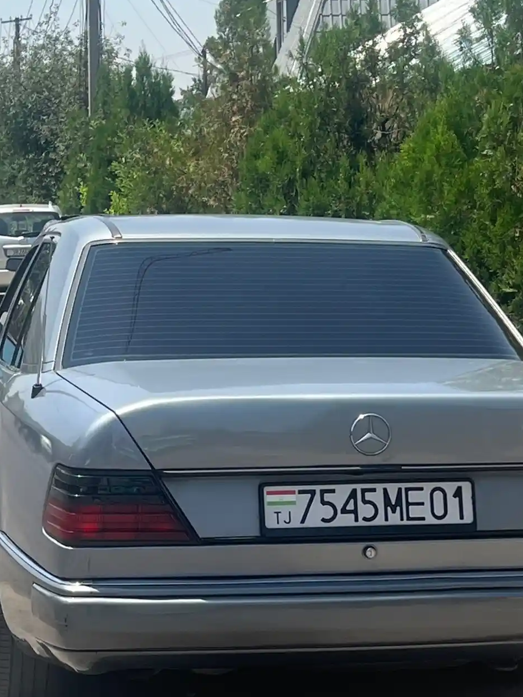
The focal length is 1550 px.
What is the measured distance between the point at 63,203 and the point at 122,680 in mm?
28320

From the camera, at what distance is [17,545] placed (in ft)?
14.5

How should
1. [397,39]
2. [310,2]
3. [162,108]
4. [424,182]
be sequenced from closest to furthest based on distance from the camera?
[424,182] → [397,39] → [162,108] → [310,2]

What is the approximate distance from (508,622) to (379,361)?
35.8 inches

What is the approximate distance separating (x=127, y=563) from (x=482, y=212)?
4.79 m

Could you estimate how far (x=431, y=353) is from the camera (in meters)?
4.86

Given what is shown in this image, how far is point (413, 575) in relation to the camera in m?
4.14

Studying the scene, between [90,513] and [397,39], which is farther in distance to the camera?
[397,39]

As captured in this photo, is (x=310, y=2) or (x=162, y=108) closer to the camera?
(x=162, y=108)

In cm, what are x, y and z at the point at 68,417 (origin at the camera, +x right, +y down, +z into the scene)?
(-53, 19, 422)

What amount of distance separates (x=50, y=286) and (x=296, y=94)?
865cm

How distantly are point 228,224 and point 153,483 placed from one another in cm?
161

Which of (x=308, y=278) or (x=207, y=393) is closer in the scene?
(x=207, y=393)

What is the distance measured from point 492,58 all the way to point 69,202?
23043 mm

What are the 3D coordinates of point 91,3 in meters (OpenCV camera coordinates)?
(-3.73, -7.56, 34.12)

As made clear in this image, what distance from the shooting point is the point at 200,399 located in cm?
410

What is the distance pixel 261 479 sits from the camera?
408 centimetres

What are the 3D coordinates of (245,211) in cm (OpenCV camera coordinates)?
(-14, -126, 1428)

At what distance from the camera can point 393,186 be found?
9.89 metres

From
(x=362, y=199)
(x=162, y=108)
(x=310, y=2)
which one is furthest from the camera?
(x=310, y=2)

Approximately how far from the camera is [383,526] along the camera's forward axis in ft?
13.6

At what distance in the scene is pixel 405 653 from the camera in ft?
13.7

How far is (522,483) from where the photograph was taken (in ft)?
13.9
